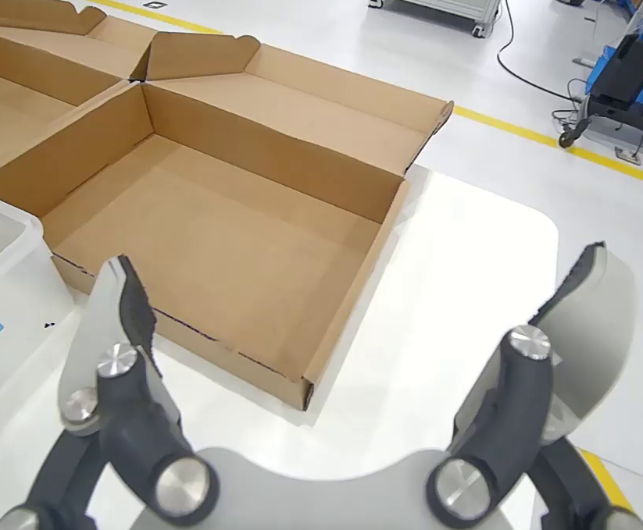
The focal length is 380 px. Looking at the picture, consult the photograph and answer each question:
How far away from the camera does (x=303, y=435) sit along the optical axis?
10.88 inches

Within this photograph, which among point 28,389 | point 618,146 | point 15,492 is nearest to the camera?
point 15,492

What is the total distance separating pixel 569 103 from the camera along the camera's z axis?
5.776ft

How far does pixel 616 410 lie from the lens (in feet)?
2.893

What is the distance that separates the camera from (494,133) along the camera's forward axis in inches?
60.64

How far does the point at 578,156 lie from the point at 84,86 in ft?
5.826

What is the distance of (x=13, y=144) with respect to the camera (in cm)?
42.4

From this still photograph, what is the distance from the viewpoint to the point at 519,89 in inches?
70.86

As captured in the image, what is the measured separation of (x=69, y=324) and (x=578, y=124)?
5.831 ft

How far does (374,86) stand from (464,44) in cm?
205.3

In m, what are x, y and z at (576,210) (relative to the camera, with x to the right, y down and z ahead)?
(0.941, -0.198, 1.294)

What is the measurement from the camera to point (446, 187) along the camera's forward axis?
0.446 metres

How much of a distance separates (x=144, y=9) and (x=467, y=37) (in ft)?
6.381

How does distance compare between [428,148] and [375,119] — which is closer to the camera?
[375,119]

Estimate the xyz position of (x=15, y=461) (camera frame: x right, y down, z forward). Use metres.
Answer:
(-0.203, 0.131, 0.253)

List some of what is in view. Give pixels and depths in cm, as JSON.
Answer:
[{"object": "tray", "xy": [9, 218], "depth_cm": 25.3}]

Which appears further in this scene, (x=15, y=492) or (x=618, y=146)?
(x=618, y=146)

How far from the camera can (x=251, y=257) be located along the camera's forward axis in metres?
0.362
